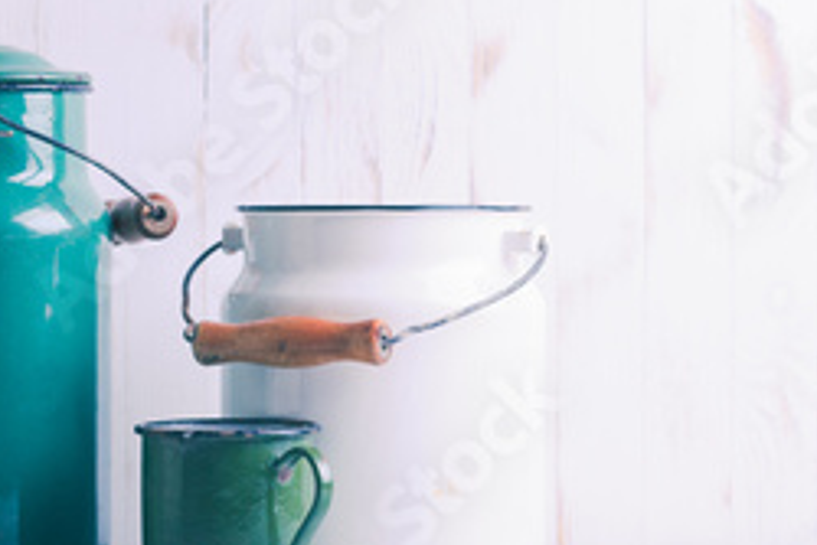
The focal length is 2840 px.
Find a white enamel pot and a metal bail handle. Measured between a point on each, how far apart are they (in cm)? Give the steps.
White enamel pot: pixel (397, 380), depth ≈ 128.9 cm
Metal bail handle: pixel (318, 331), depth ≈ 127.5 cm
Offset across the image ≈ 4.3 cm
Depth offset = 128.9 − 127.5 = 1.4 cm
Straight-line distance = √(offset across the image² + depth offset²) = √(4.3² + 1.4²) = 4.5 cm
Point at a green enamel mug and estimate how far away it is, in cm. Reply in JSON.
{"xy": [230, 507], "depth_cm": 125.1}
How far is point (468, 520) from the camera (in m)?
1.298
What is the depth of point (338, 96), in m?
1.468
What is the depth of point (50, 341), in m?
1.316
